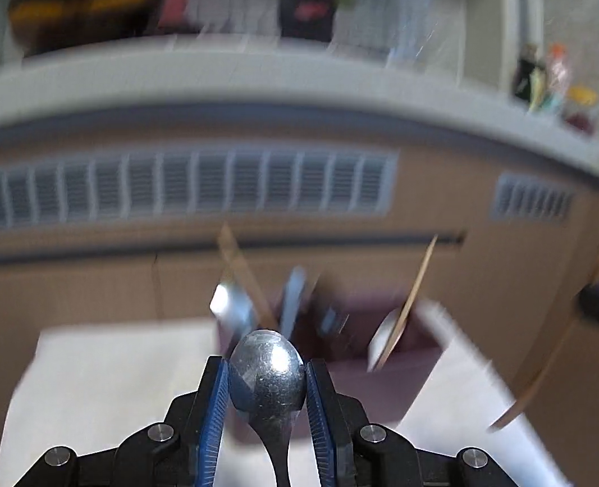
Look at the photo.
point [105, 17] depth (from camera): 15 inches.
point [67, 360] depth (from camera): 12 inches.
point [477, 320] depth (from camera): 24 inches.
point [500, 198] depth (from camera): 20 inches.
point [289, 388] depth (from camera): 4 inches.
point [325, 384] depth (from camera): 4 inches.
